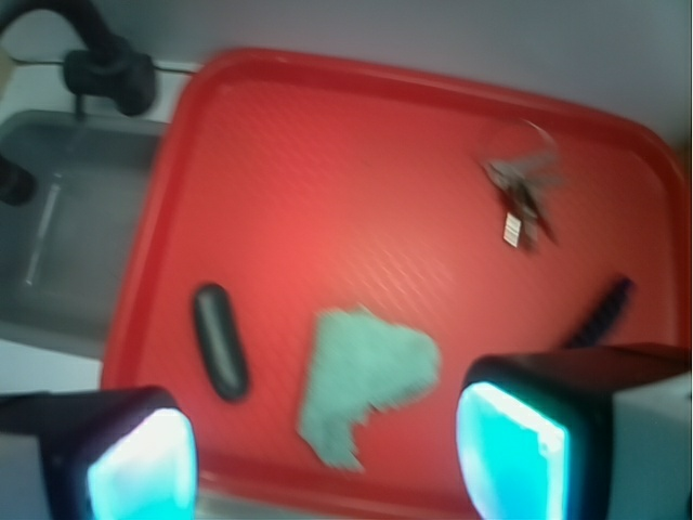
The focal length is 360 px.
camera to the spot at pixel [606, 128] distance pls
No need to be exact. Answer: 0.27 m.
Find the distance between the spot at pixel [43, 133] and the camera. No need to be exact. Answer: 0.27 m.
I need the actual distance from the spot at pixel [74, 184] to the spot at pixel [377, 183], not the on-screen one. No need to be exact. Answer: 0.23 m.
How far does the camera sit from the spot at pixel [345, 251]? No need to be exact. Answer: 0.25 m.
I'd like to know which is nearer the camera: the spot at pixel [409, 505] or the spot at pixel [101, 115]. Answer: The spot at pixel [409, 505].
